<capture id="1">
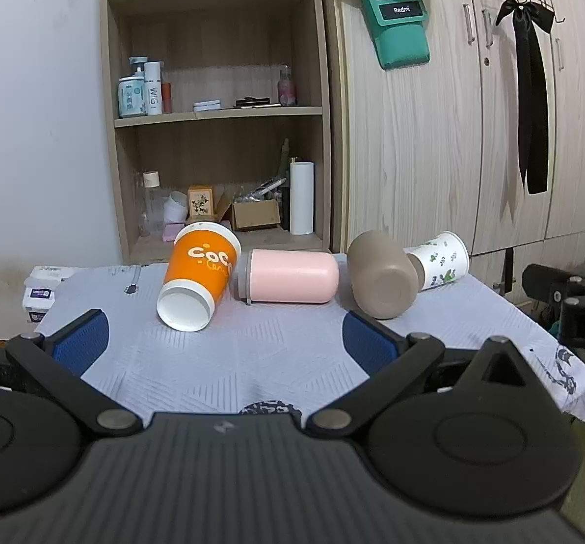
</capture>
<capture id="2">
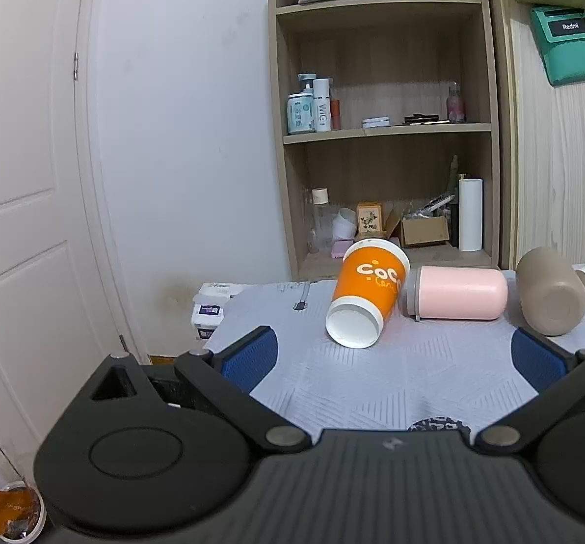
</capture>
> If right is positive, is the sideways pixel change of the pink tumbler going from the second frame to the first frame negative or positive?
negative
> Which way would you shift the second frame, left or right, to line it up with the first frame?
left
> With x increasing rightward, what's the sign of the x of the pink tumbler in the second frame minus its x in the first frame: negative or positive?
positive
